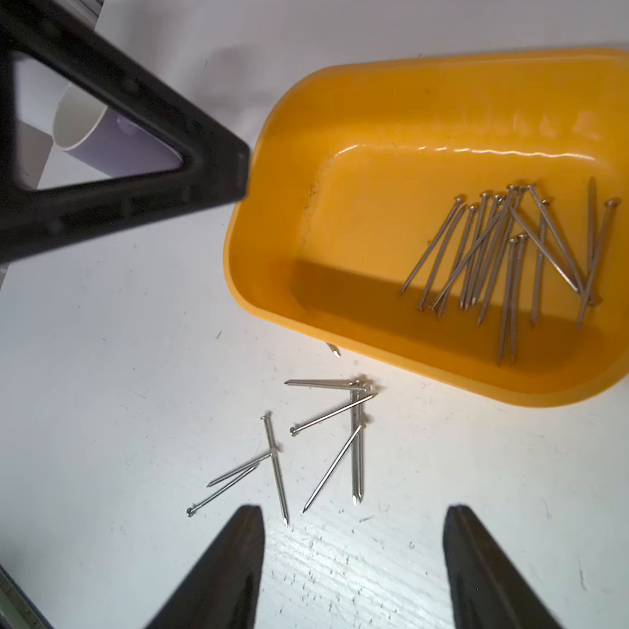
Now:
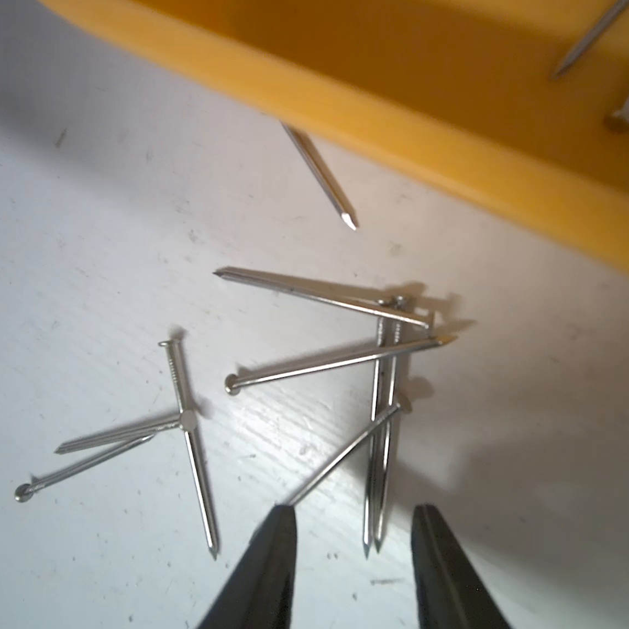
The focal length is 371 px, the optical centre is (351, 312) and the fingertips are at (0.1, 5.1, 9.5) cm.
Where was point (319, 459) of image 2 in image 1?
[330, 462]
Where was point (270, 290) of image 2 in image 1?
[307, 386]
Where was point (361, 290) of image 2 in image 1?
[343, 381]
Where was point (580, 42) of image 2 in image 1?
[405, 284]
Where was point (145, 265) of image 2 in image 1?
[254, 385]
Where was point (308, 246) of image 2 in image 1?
[322, 366]
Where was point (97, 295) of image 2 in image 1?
[231, 401]
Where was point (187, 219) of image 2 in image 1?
[272, 362]
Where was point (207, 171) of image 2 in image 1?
[280, 341]
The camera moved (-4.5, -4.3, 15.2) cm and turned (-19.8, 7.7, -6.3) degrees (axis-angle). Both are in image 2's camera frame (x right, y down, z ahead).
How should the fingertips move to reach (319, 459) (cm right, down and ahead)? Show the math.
Match in image 1: (330, 462)
Lens distortion: small, but non-square pixels can throw off triangulation
Estimated depth ~ 11.7 cm
Right of the camera ~ -1.0 cm
Down from the camera ~ 4.3 cm
From the fingertips = (right, down, depth) - fingertips = (-1.0, 4.3, 11.7) - (0.1, 5.1, 9.5) = (-1.1, -0.8, 2.2) cm
If I closed now, would that point be between the fingertips? no
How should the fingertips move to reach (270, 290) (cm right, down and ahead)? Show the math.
Match in image 1: (307, 386)
Lens distortion: small, but non-square pixels can throw off triangulation
Estimated depth ~ 11.8 cm
Right of the camera = (x - centre x) * depth / focal length = (270 - 351) * 11.8 / 371 = -2.6 cm
Down from the camera = (y - centre y) * depth / focal length = (290 - 312) * 11.8 / 371 = -0.7 cm
From the fingertips = (right, down, depth) - fingertips = (-2.6, -0.7, 11.8) - (0.1, 5.1, 9.5) = (-2.7, -5.8, 2.3) cm
If I closed now, would that point be between the fingertips? no
